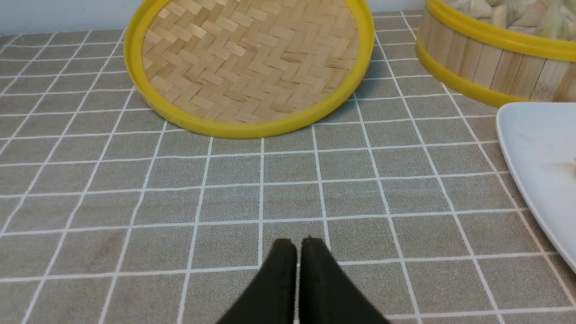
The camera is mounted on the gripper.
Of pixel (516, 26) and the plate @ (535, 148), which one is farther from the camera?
That's pixel (516, 26).
